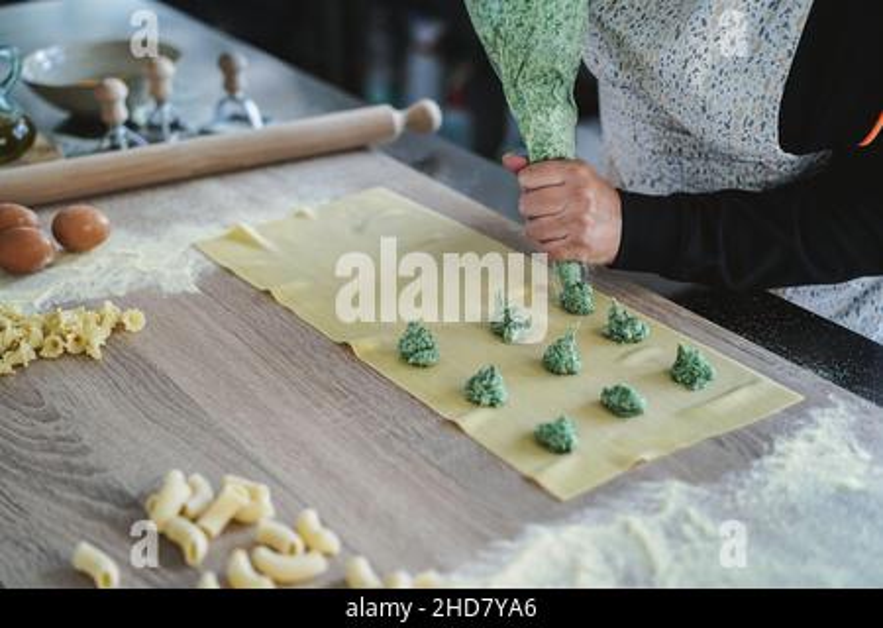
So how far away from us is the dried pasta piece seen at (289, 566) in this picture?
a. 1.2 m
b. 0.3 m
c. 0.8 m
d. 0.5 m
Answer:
a
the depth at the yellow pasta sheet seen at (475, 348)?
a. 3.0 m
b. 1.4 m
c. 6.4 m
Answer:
b
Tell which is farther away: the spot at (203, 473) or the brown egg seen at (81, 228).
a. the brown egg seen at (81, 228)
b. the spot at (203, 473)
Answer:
a
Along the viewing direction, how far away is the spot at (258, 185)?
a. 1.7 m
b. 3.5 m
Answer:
a
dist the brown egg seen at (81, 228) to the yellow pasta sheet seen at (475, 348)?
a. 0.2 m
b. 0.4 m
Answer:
b
